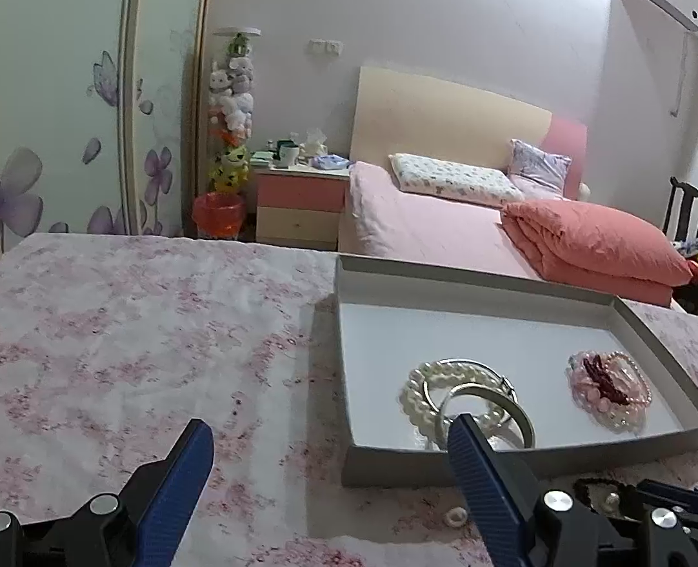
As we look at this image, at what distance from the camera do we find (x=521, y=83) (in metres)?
2.021

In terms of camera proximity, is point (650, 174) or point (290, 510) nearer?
point (290, 510)

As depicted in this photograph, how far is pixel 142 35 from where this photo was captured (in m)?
1.155

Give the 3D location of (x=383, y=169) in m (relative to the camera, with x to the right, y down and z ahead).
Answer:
(0.187, -0.615, 2.080)

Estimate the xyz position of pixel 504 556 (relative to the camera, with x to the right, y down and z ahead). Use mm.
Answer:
(33, 54, 62)

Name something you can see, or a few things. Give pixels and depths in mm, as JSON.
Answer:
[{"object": "folded coral quilt", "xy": [597, 243], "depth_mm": 1144}, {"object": "pink nightstand", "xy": [300, 204], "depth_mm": 1975}, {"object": "pink floral cloth", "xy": [75, 353], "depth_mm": 235}, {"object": "bed", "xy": [429, 224], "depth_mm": 1496}, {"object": "patterned pillow", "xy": [455, 179], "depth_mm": 1849}]

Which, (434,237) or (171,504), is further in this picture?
(434,237)

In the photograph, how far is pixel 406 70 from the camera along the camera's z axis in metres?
1.991

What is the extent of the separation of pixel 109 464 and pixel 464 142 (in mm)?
2293

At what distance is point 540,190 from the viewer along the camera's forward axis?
6.645 ft

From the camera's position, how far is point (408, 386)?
0.823 feet

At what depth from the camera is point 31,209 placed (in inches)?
30.76

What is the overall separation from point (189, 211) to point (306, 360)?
6.788ft

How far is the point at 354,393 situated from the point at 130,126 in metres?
1.440

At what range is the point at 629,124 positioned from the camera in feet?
6.955

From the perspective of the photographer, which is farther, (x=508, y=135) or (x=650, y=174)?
(x=650, y=174)

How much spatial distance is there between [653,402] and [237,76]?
2062 mm

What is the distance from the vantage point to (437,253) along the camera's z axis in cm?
127.4
